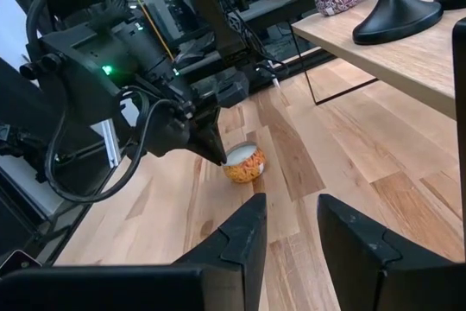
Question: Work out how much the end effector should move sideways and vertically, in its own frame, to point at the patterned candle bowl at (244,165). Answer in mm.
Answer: Shift 47 mm to the left and 91 mm down.

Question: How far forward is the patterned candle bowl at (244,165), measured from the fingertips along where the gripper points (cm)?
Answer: 26.2 cm forward.

